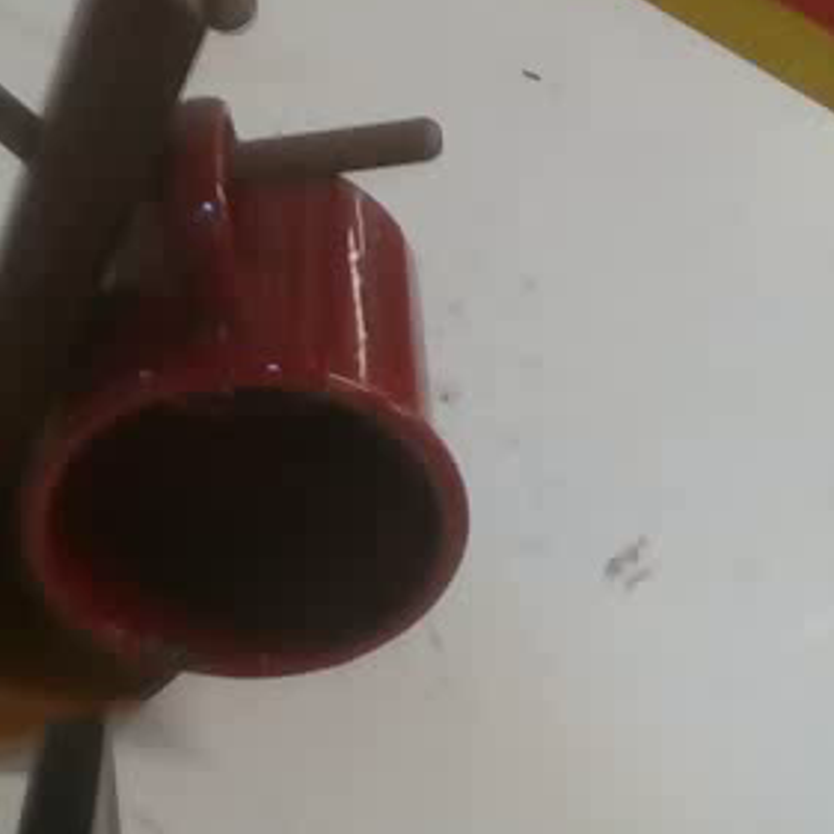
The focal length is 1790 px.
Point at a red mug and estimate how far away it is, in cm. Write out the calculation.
Position in the image: (241, 497)
Edges: (180, 669), (374, 203)
Size in the image = √((374 − 180)² + (669 − 203)²) = 505 px
True size ≈ 12.0 cm
Depth = focal length × true size / size in the image = 1790 × 12.0 / 505 = 42.5 cm
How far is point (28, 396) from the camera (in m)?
0.41
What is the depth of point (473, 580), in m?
0.53
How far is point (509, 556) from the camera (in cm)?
54.1
